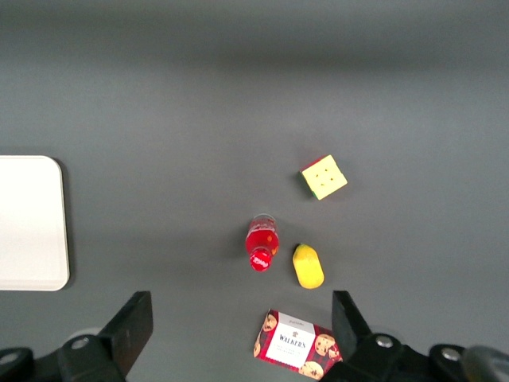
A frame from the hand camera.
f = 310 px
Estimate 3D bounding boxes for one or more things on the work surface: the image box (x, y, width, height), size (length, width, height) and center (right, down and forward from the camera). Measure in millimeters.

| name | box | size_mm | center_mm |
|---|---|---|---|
| red bottle | [246, 214, 33, 57] | [45, 45, 185] | [14, 70, 490] |
| yellow mango | [293, 244, 31, 45] | [77, 46, 48] | [96, 135, 563] |

